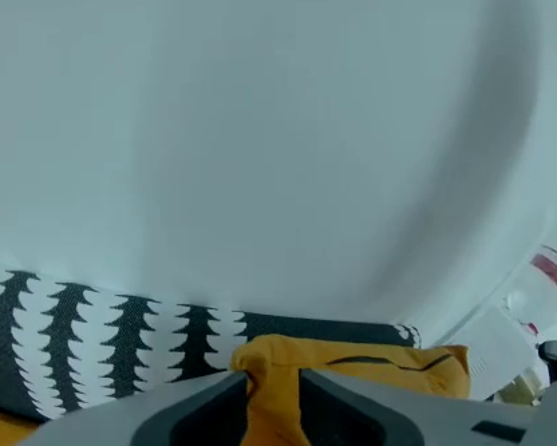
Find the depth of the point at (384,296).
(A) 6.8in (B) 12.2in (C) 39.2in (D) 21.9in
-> B
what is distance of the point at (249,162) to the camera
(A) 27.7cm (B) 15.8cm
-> B
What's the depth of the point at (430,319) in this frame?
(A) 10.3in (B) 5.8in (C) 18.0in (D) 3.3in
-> C
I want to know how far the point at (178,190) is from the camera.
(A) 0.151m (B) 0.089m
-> A
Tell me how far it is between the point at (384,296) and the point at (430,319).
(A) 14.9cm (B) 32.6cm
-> B
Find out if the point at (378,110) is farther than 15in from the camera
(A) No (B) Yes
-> A
